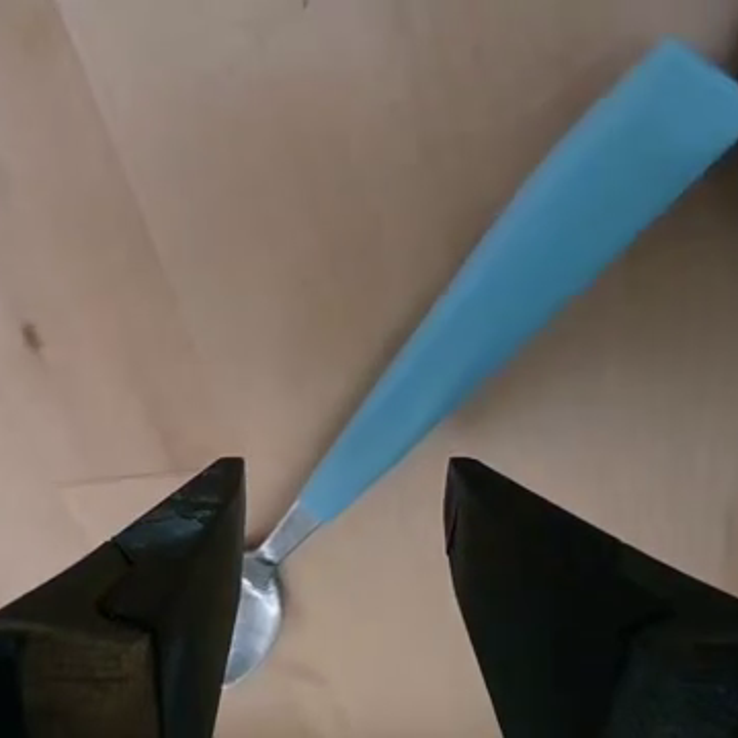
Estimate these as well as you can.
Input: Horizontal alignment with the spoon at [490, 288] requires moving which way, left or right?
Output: right
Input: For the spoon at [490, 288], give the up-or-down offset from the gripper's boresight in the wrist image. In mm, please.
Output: up: 34
